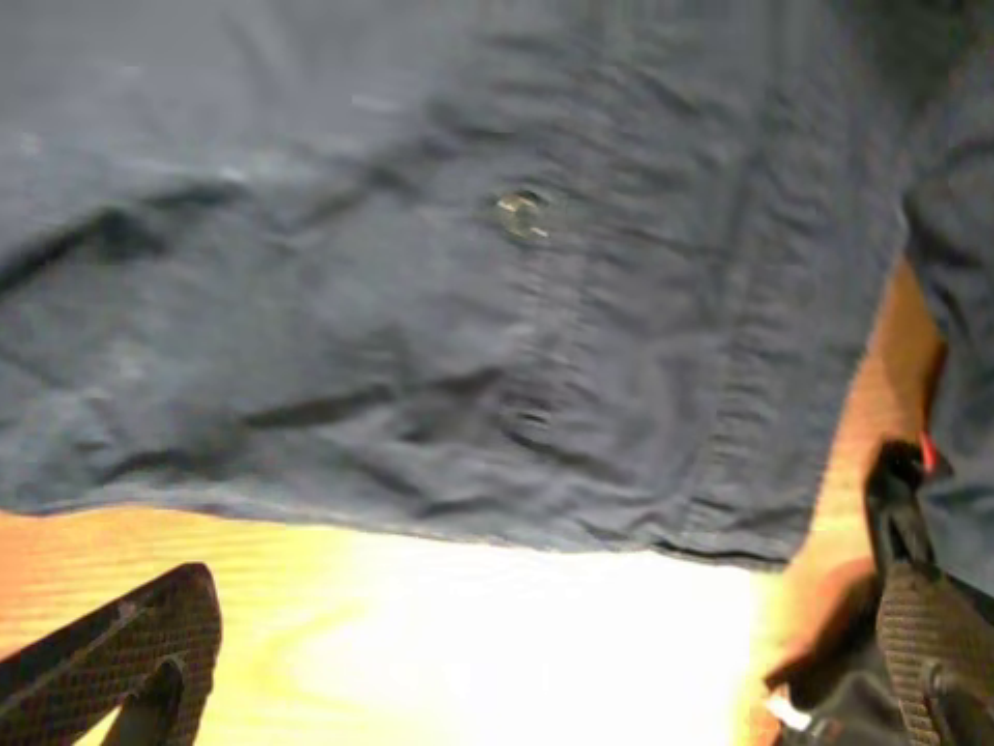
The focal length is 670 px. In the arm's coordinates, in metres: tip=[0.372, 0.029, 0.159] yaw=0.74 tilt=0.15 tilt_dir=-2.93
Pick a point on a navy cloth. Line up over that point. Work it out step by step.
Navy cloth: pixel (406, 270)
Spot straight below the gripper: (600, 338)
Offset right in the image ≈ -0.069 m
Offset up in the image ≈ 0.017 m
Image right, in the arm's axes = (cos(yaw), sin(yaw)) = (cos(0.74), sin(0.74)) = (0.738, 0.674)
Image up, in the arm's axes = (-sin(yaw), cos(yaw)) = (-0.674, 0.738)
Move = offset right × image right + offset up × image up = -0.069 × (0.738, 0.674) + 0.017 × (-0.674, 0.738) = (-0.062, -0.034) m
New position = tip + move = (0.372, 0.029) + (-0.062, -0.034) = (0.310, -0.005) m
Distance to move = √((-0.062)² + (-0.034)²) = 0.071 m
Lined up to begin with (within 0.02 m)? 0.071 ≥ 0.02, so no
